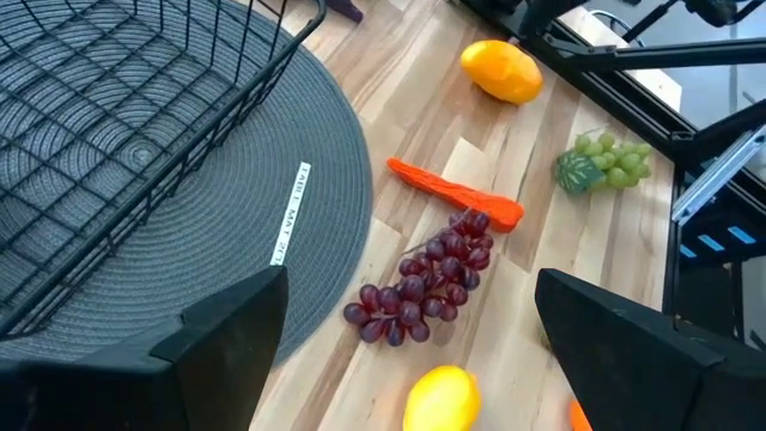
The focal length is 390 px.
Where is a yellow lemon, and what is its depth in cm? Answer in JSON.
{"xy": [443, 407], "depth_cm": 28.1}
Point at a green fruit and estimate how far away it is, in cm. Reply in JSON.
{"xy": [581, 141], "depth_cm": 45.7}
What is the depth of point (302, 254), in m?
0.321
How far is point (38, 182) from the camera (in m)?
0.270
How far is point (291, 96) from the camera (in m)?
0.369
